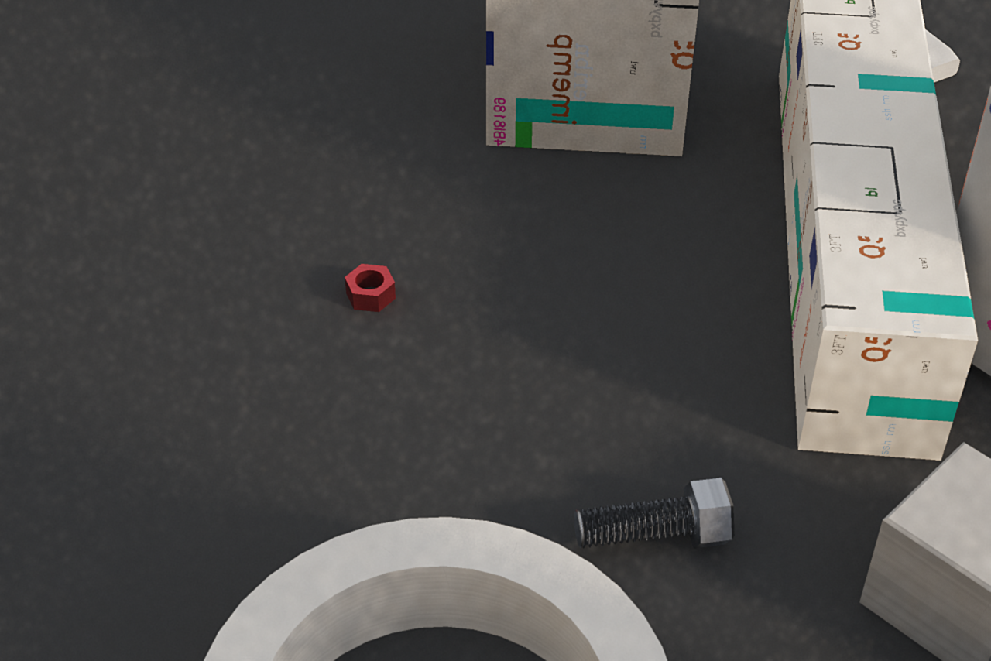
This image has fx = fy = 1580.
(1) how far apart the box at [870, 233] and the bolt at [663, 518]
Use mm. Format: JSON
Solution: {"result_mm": 95}
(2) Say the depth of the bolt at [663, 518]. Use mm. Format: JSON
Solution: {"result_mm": 391}
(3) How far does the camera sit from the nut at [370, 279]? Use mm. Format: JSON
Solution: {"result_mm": 465}
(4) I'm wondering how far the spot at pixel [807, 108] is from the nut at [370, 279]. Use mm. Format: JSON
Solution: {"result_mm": 136}
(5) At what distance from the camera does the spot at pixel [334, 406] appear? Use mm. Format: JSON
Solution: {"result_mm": 433}
